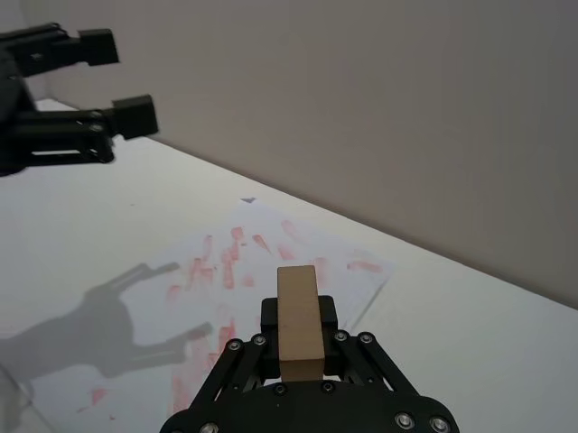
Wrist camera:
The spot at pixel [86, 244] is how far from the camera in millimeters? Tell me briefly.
369 mm, roughly.
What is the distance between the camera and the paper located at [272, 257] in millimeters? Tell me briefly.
Maybe 376 mm.
